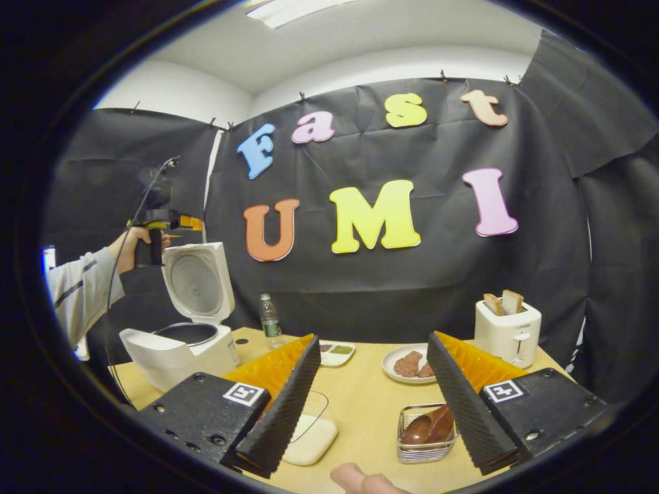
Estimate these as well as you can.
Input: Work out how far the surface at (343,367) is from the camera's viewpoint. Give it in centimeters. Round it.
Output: About 53 centimeters from the camera.
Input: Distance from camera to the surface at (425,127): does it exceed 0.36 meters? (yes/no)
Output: Yes.
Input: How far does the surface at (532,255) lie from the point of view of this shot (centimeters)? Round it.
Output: Close to 55 centimeters.
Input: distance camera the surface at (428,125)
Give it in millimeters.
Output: 770 millimeters from the camera.
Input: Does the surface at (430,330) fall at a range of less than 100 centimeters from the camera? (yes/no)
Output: Yes.
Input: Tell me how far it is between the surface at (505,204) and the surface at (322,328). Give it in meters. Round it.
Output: It comes to 0.93 meters.
